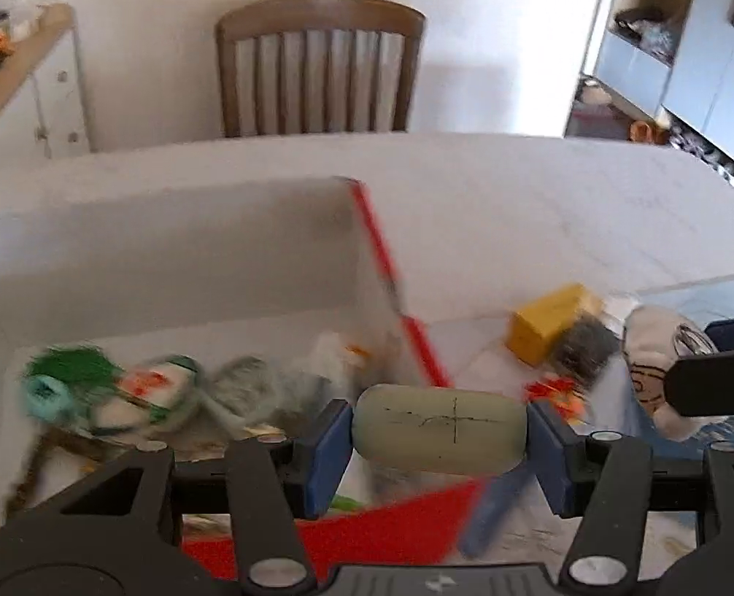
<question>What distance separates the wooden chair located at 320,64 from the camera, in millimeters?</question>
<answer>1151 millimeters</answer>
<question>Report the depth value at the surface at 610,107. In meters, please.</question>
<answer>2.82 meters</answer>
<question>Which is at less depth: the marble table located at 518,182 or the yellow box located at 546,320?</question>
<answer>the yellow box</answer>
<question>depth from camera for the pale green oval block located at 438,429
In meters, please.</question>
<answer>0.15 meters</answer>
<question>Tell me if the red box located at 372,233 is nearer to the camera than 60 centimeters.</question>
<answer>yes</answer>
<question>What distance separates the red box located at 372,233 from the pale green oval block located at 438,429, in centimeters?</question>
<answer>17 centimeters</answer>
